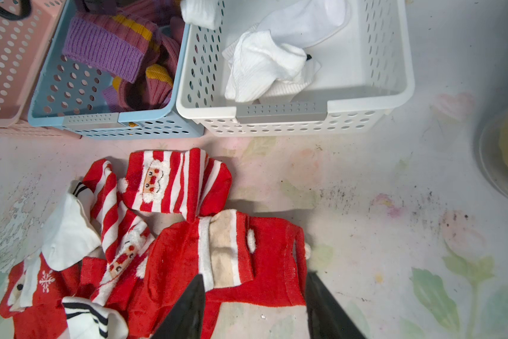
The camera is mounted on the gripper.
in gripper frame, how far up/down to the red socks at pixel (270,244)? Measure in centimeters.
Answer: Move the gripper 8.5 cm down.
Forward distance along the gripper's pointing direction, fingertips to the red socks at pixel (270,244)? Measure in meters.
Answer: 0.103 m in the pointing direction.
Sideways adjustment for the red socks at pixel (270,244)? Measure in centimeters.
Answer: Maybe 2.2 cm to the right.
